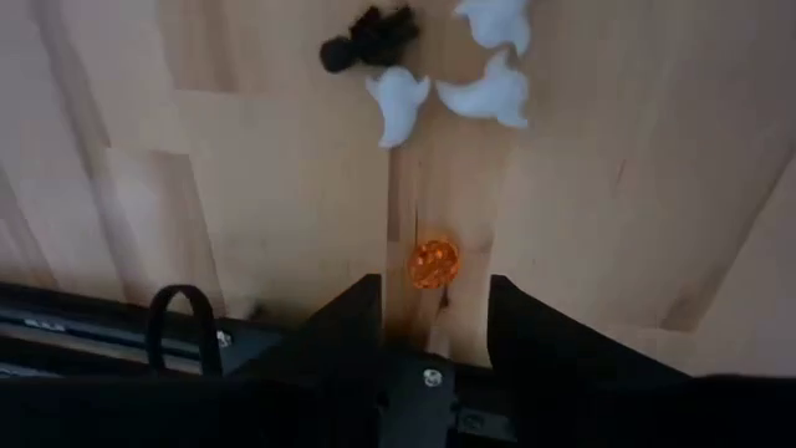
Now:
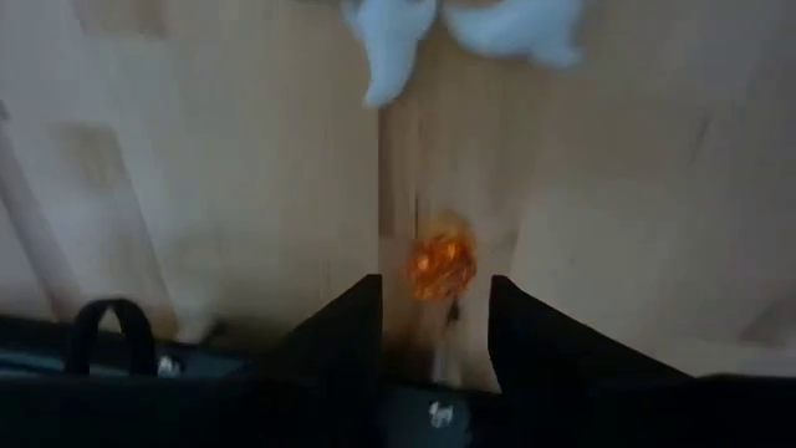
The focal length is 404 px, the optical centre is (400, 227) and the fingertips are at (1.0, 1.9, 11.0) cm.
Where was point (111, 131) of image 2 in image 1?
[187, 157]
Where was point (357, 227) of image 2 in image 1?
[370, 233]
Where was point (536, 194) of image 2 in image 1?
[505, 214]
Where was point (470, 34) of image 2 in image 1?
[454, 102]
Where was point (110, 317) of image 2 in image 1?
[180, 299]
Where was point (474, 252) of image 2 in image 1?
[459, 253]
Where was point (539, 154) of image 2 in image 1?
[506, 186]
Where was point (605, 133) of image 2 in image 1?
[552, 173]
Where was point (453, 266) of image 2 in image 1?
[443, 263]
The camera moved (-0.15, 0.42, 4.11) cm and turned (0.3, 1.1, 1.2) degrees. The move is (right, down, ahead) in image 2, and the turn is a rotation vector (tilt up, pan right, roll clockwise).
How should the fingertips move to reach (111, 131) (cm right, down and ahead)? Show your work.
Match in image 1: (187, 157)
Lens distortion: small
Without the rotation = (187, 157) rotated by (-0.3, -1.1, -1.2) degrees = (176, 163)
Parallax in x = 176 - 111 = 65 px
Pixels from centre = 176 - 400 = -224 px
Depth = (focal length * move right - pixels from centre * move ahead) / parallax = (404 * (-0.15) - (-224) * 4.11) / 65 = (-60.6 - (-920.64)) / 65 = 860.04 / 65 = 13.2 cm
Right of the camera: about -9.6 cm
Down from the camera: about -3.2 cm
From the fingertips = (right, down, depth) - fingertips = (-9.6, -3.2, 13.2) - (1.0, 1.9, 11.0) = (-10.6, -5.1, 2.2) cm
Between the fingers? no
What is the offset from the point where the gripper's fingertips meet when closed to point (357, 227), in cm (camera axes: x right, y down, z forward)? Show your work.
Match in image 1: (370, 233)
Lens distortion: small
Without the rotation = (370, 233) rotated by (-0.3, -1.1, -1.2) degrees = (362, 236)
Parallax in y = 236 - 227 = 9 px, too small to triangulate
Estimated depth: about 13.1 cm
Right of the camera = (x - centre x) * depth / focal length = (357 - 400) * 13.1 / 404 = -1.4 cm
Down from the camera = (y - centre y) * depth / focal length = (227 - 227) * 13.1 / 404 = 0.0 cm
From the fingertips = (right, down, depth) - fingertips = (-1.4, 0.0, 13.1) - (1.0, 1.9, 11.0) = (-2.4, -1.9, 2.1) cm
Between the fingers? no
